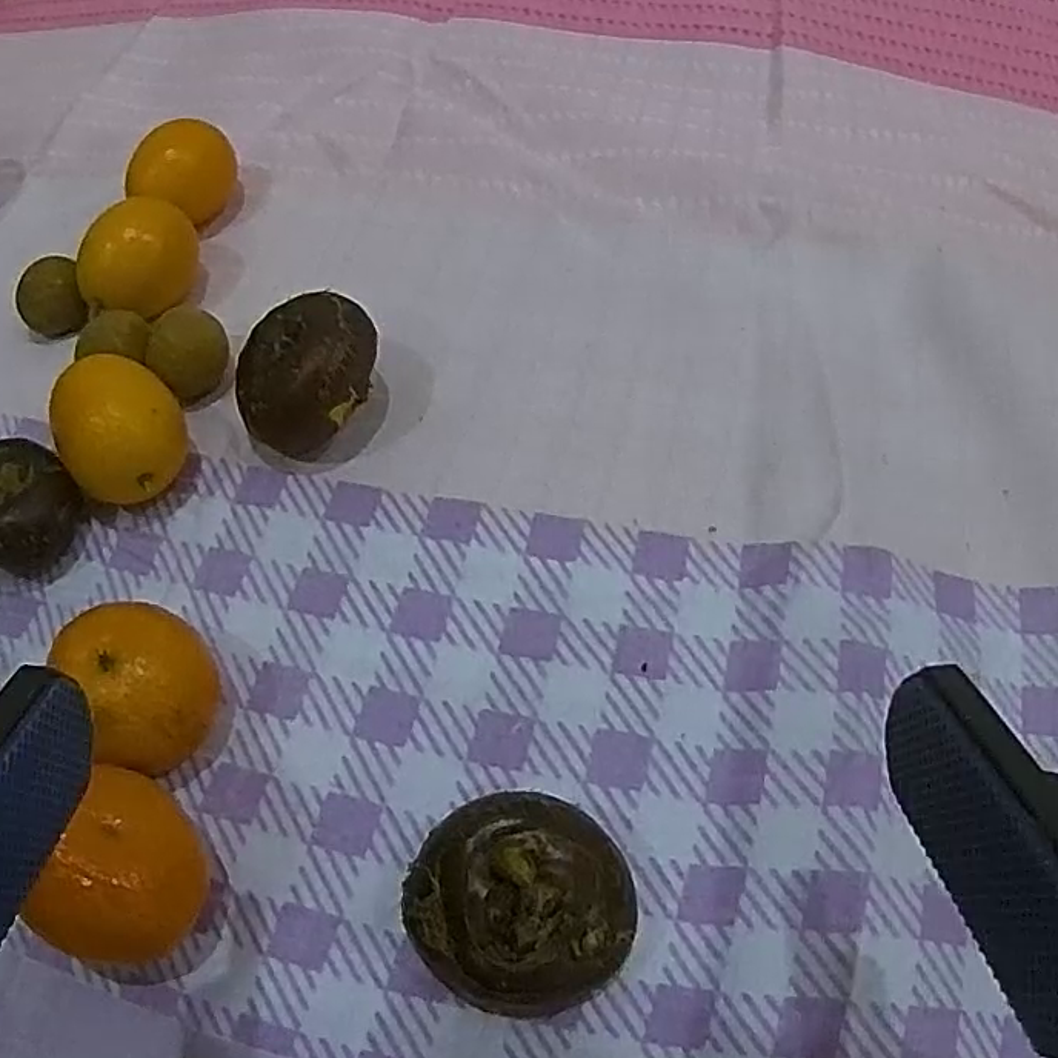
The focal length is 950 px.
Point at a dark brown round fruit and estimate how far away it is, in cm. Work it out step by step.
Position in the image: (303, 359)
Edges: (253, 435), (356, 305)
Span in pixels = √((356 − 253)² + (435 − 305)²) = 166 px
True span ≈ 4.2 cm
Depth = focal length × true span ÷ span in pixels = 950 × 4.2 ÷ 166 = 24.0 cm
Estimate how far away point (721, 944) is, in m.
0.160
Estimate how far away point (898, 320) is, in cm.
26.4
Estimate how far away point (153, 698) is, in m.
0.175
